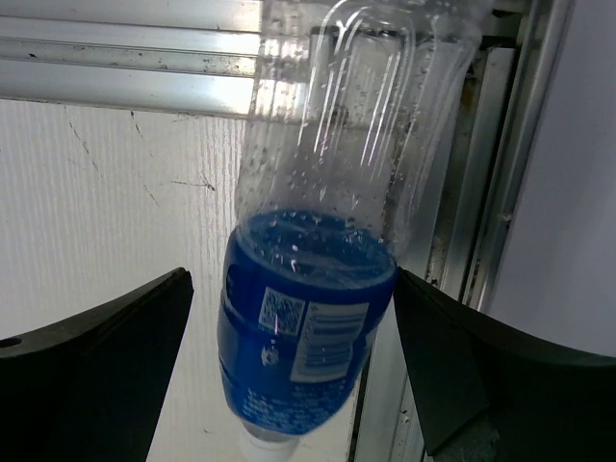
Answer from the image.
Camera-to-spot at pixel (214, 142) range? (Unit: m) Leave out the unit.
0.170
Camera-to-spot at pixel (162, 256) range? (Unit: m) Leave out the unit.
0.190
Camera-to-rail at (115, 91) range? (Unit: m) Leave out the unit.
0.174
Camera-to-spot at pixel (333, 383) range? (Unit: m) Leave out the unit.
0.130
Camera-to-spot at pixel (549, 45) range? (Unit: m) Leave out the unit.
0.143
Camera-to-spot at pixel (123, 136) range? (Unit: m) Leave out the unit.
0.174
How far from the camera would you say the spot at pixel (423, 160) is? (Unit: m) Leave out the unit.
0.172
